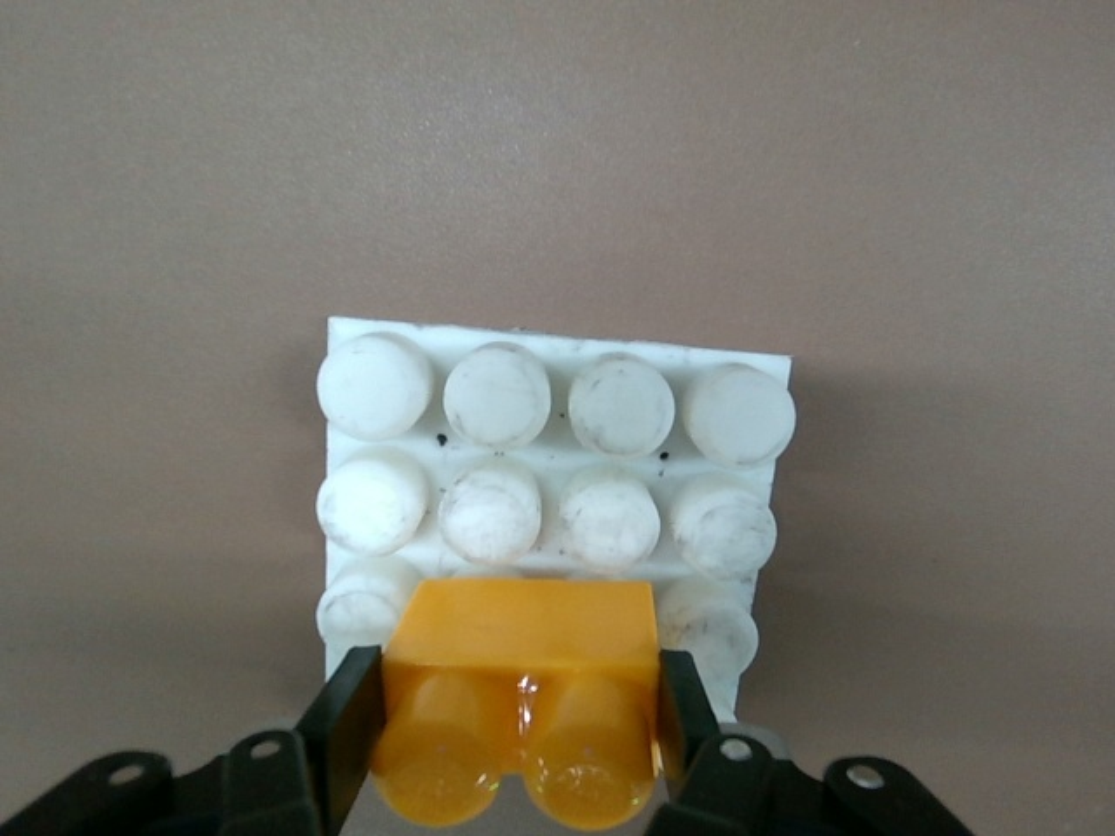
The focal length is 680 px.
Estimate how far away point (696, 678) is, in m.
0.141
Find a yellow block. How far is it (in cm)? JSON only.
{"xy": [528, 678], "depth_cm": 14.2}
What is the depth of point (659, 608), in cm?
18.8
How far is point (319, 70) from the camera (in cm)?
17.2
